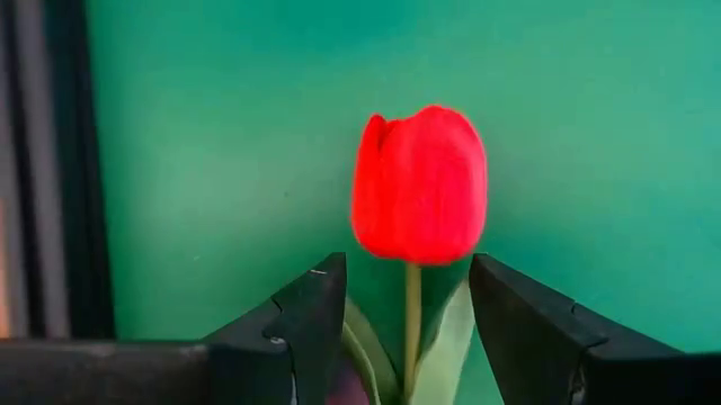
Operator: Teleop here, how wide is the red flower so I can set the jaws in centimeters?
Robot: ~3.6 centimetres.
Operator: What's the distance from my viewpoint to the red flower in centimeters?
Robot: ~9.6 centimetres.
